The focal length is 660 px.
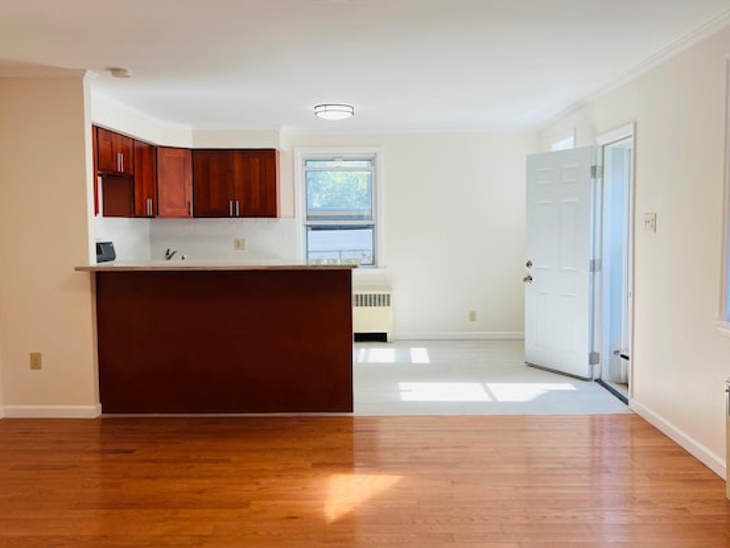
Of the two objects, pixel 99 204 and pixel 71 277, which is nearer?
pixel 71 277

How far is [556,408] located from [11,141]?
13.4ft

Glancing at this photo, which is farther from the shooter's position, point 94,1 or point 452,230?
point 452,230

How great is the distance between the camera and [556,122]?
642 centimetres

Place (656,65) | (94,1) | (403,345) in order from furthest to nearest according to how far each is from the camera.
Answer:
(403,345)
(656,65)
(94,1)

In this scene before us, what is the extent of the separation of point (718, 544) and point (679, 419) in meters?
1.27

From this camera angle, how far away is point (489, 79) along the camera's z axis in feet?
15.3

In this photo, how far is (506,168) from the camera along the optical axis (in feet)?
23.6

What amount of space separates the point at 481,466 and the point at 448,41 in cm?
231

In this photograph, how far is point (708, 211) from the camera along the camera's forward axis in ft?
11.3

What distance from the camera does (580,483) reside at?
3281 mm

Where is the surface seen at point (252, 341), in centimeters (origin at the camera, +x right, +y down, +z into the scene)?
(-76, 46, 454)

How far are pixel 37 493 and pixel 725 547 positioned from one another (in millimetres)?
3103

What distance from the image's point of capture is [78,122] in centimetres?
437

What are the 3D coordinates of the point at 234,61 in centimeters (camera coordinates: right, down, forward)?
(-80, -130, 406)

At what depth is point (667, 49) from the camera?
12.5 feet

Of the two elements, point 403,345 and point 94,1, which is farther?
point 403,345

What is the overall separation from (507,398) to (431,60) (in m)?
2.47

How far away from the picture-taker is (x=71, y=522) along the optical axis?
2.96m

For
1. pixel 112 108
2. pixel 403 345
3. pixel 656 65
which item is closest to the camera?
pixel 656 65

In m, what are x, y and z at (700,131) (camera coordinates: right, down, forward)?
(1.79, -0.76, 3.51)

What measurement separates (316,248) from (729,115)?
4.83 meters

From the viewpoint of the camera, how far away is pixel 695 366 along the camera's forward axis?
3625 mm
